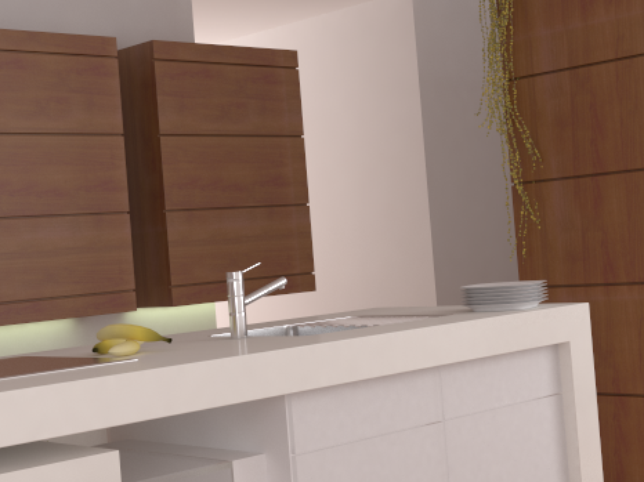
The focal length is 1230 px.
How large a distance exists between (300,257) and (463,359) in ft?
9.62

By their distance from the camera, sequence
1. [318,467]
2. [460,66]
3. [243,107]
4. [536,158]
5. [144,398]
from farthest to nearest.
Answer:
[460,66] → [243,107] → [536,158] → [318,467] → [144,398]

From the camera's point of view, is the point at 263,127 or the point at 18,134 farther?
the point at 263,127

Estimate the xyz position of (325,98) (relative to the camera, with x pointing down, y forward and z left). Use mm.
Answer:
(-912, 7857, -20)

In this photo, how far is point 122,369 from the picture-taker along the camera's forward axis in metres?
2.48

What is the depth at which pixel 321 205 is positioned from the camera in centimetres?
793

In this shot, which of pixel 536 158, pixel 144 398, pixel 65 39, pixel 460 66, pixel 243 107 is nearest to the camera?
pixel 144 398

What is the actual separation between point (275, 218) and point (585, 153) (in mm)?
1834

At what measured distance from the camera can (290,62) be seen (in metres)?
6.05

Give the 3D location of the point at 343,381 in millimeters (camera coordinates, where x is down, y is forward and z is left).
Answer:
(324, 2823, -48)

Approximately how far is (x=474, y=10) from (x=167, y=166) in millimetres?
3007

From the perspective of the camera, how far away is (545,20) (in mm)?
4623

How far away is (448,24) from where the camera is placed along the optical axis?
297 inches

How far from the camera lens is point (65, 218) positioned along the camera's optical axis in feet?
16.6

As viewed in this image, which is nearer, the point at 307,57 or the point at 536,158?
the point at 536,158

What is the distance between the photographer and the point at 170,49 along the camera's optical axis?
18.1 ft

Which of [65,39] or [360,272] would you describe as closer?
[65,39]

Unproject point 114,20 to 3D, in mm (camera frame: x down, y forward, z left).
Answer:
(-1049, 5761, 987)

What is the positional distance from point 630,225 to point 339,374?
6.41ft

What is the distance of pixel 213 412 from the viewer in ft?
9.68

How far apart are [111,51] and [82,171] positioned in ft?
1.83

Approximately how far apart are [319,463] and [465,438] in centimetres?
53

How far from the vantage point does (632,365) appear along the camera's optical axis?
4.44 metres
